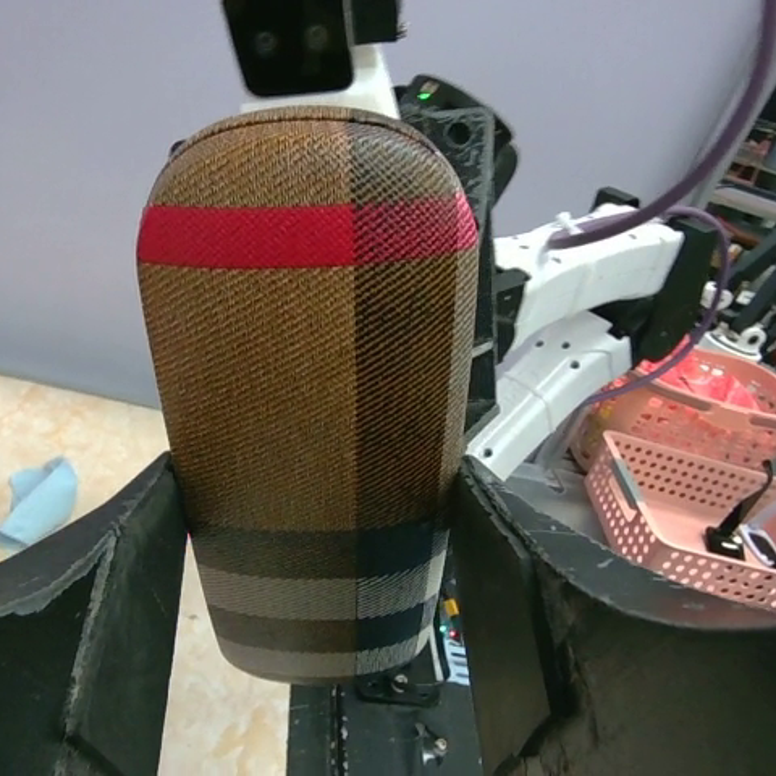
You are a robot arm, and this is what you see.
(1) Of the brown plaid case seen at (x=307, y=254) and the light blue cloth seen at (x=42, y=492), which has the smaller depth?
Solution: The brown plaid case
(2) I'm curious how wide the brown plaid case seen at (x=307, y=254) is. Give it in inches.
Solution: 2.3 inches
